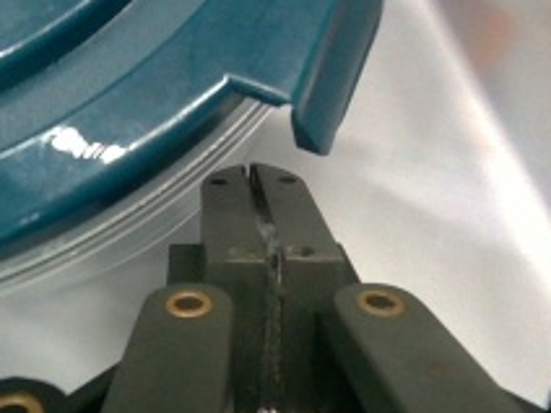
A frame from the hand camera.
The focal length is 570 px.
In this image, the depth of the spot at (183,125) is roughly 0.078 m.
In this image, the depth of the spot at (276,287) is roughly 0.080 m.
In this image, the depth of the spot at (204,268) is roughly 0.080 m.
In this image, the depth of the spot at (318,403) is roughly 0.080 m.
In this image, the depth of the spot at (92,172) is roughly 0.075 m.
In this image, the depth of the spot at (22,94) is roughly 0.080 m.
